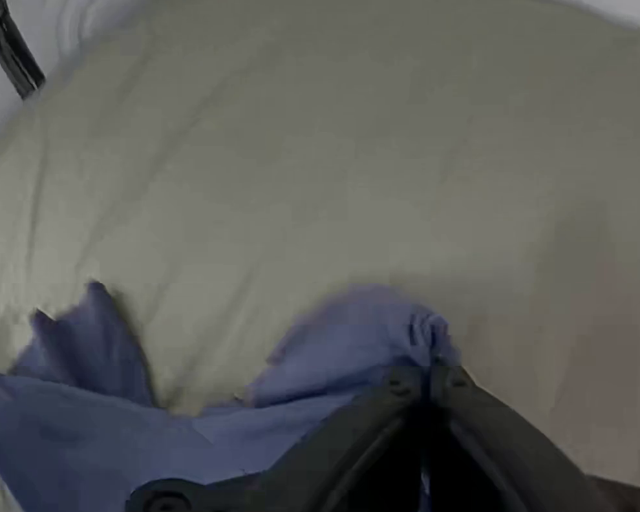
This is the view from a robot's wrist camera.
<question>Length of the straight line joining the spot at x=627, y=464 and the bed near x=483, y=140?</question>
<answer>29.7 cm</answer>
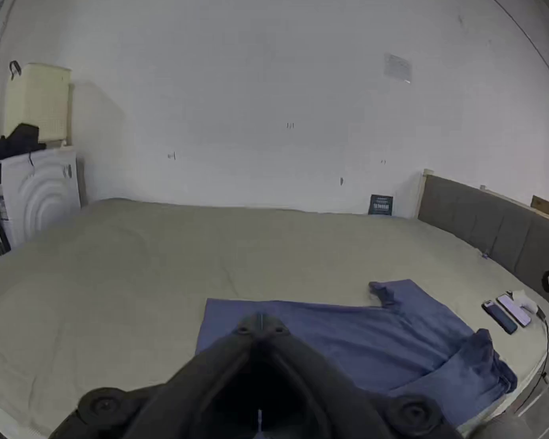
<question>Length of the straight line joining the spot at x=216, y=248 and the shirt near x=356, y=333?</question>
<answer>48.5 cm</answer>
